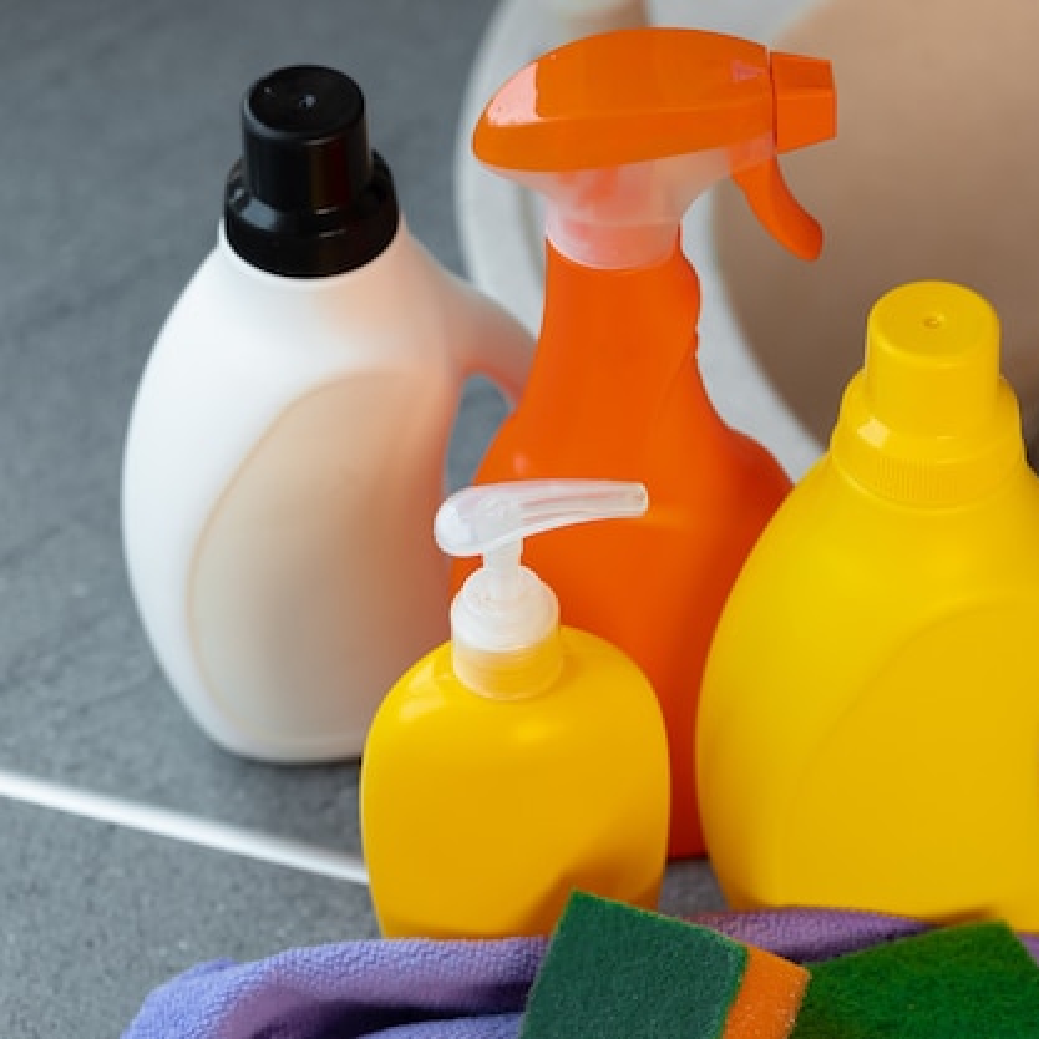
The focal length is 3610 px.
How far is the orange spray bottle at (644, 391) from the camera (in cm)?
108.9
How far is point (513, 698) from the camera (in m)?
1.083
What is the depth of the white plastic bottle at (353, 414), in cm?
114.9
